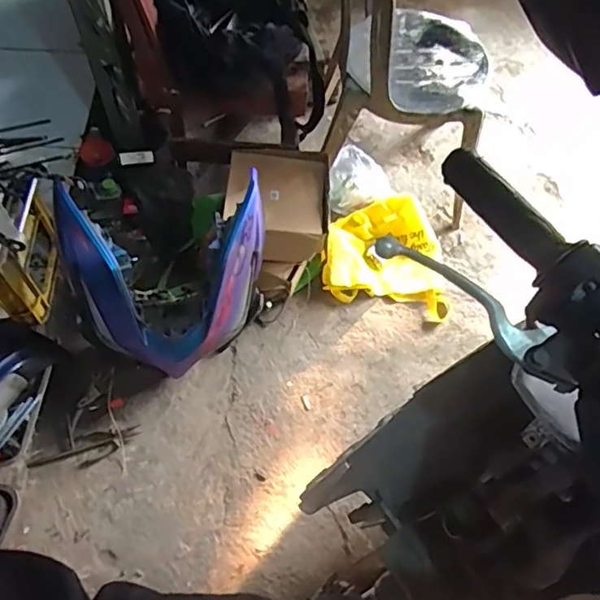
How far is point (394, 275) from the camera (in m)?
1.59
